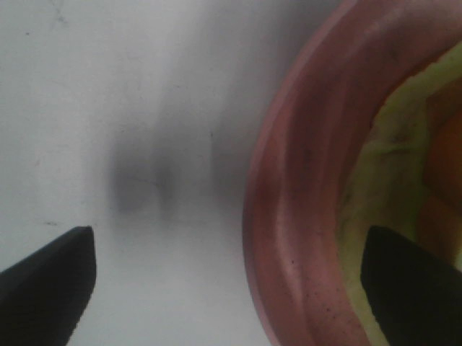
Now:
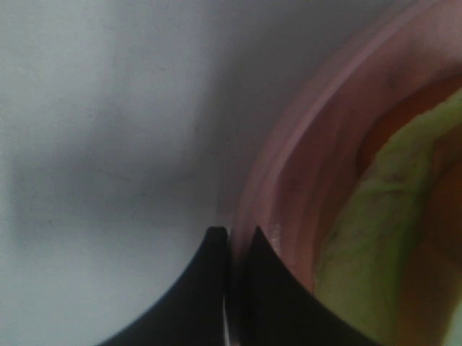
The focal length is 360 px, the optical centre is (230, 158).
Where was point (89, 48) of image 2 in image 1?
[116, 77]
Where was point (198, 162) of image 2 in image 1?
[215, 165]
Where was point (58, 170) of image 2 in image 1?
[100, 178]
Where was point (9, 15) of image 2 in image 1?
[56, 59]
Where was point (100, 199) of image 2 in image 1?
[136, 201]
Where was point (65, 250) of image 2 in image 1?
[111, 247]
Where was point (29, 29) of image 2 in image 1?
[71, 68]
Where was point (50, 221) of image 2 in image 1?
[97, 222]
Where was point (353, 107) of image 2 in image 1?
[346, 100]
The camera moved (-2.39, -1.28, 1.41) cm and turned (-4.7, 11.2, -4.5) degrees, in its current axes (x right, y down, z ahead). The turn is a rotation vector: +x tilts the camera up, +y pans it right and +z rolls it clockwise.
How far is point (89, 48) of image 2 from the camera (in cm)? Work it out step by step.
Match in image 1: (116, 77)
Lens distortion: small
With the camera's turn undone = (116, 77) rotated by (4.7, -11.2, 4.5) degrees = (37, 24)
Shift in x = 37 - 89 = -52 px
Pixels from centre = 37 - 230 = -193 px
Depth = (focal length * move right - pixels from centre * move ahead) / shift = (360 * (-2.39) - (-193) * 1.41) / (-52) = (-860.4 - (-272.13)) / (-52) = -588.27 / (-52) = 11.3 cm
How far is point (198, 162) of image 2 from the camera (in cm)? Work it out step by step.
Match in image 1: (215, 165)
Lens distortion: small
With the camera's turn undone = (215, 165) rotated by (4.7, -11.2, 4.5) degrees = (144, 131)
Shift in x = 144 - 198 = -54 px
Pixels from centre = 144 - 230 = -86 px
Depth = (focal length * move right - pixels from centre * move ahead) / shift = (360 * (-2.39) - (-86) * 1.41) / (-54) = (-860.4 - (-121.26)) / (-54) = -739.14 / (-54) = 13.7 cm
